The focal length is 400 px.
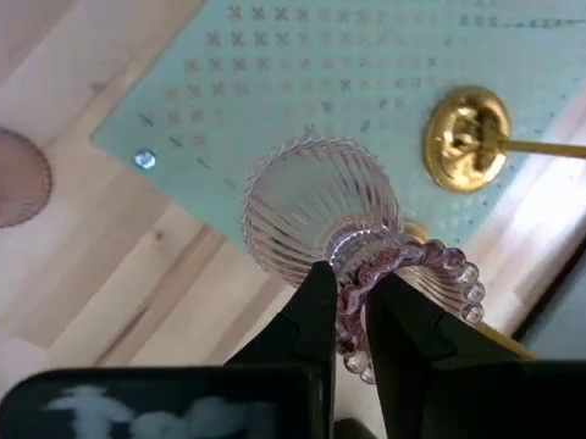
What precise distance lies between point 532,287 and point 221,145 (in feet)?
1.614

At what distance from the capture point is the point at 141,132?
18.4 cm

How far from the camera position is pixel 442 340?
0.063m

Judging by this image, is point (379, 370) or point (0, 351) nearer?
point (379, 370)

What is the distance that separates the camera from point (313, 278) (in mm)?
93

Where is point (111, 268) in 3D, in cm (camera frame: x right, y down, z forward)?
(-14.5, 4.0, 32.6)

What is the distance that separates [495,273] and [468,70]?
328 millimetres

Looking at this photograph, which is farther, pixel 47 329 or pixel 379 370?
pixel 47 329

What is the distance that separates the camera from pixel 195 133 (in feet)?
0.629

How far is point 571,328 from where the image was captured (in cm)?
53.7

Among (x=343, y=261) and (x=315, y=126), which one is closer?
(x=343, y=261)

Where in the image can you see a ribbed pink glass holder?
(327, 214)

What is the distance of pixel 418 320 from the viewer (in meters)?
0.071

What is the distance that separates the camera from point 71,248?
0.313m

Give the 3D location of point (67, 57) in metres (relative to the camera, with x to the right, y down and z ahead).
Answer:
(-0.155, -0.112, 0.282)

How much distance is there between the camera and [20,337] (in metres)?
0.316

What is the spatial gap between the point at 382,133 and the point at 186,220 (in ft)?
0.611
